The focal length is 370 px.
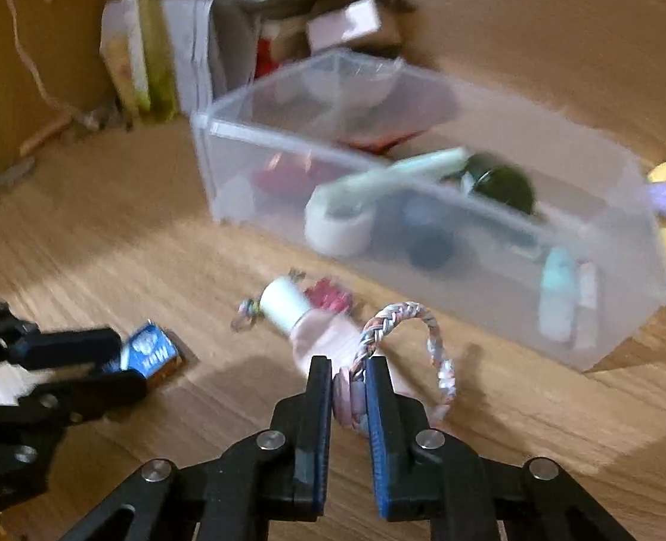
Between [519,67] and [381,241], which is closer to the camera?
[381,241]

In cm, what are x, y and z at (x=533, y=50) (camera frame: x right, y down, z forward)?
(19.3, -21.6, 27.4)

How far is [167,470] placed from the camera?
0.209 ft

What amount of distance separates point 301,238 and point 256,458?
15.9cm

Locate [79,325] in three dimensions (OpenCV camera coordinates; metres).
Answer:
(-0.151, 0.032, 0.180)

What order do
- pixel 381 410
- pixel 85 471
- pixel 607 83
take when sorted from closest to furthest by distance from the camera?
pixel 381 410 < pixel 85 471 < pixel 607 83

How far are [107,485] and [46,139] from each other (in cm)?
43.6

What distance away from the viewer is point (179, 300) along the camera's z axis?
0.644 ft

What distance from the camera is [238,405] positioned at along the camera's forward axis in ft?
0.515

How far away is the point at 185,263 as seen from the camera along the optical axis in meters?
0.215

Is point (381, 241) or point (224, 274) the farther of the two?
point (224, 274)

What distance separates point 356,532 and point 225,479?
0.091m

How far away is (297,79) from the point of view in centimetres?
24.4

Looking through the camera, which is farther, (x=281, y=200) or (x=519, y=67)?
(x=519, y=67)

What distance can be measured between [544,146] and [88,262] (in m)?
0.344

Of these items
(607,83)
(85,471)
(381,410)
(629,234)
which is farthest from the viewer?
(607,83)

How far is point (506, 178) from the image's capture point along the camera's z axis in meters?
0.194

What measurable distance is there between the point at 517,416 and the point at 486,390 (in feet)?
0.069

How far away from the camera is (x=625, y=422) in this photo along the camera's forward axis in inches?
5.64

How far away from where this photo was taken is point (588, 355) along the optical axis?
0.158 m

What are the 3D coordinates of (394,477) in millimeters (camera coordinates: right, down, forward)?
(12, 42, 66)

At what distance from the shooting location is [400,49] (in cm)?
34.5

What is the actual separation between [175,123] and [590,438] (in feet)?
1.448
